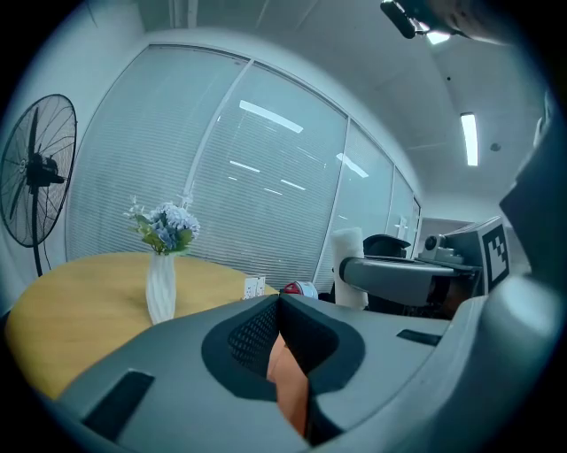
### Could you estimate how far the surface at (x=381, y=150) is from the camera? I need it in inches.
Maybe 58.0 inches.

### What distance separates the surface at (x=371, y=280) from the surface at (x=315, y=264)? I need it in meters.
My estimate is 1.134 meters.

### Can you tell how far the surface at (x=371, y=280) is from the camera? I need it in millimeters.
That's 86 millimeters.

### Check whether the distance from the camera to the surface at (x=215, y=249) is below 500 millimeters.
Nope

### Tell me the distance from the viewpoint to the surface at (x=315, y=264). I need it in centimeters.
It's roughly 115.9 centimeters from the lens.

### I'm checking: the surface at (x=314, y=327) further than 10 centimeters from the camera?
Nope

